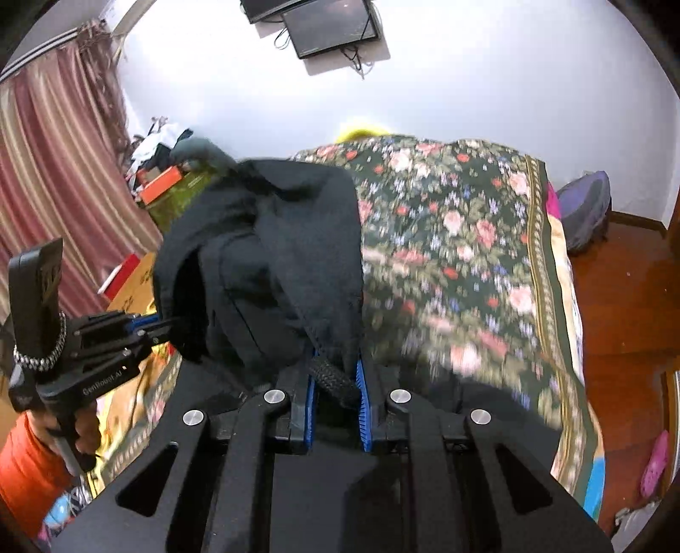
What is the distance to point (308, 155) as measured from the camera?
634 mm

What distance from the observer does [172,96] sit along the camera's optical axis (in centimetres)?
117.7

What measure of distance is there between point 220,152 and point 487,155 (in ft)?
4.847

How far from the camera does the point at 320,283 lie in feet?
0.364

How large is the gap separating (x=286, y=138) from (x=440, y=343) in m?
1.420

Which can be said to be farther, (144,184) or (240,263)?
(144,184)

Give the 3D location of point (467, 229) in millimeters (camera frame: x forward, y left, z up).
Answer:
(449, -257, 97)

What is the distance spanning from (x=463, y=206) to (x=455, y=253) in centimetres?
10.3

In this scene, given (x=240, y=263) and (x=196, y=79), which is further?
(x=196, y=79)

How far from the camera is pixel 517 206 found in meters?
0.413

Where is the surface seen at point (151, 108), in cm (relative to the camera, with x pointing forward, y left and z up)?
(125.6, 133.7, 126.4)

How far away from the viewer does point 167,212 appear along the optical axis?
1.356m

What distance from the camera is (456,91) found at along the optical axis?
84.5cm

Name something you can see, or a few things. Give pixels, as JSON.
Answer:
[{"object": "orange sleeve", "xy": [26, 472]}, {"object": "black garment", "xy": [276, 255]}, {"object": "thick braided cord", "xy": [334, 379]}]

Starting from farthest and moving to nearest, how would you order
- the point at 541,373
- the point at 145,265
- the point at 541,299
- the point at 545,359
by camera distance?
the point at 145,265 → the point at 541,299 → the point at 545,359 → the point at 541,373

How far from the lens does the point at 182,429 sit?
54 millimetres

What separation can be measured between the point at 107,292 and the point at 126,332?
1.089m

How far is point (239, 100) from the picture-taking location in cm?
116.5
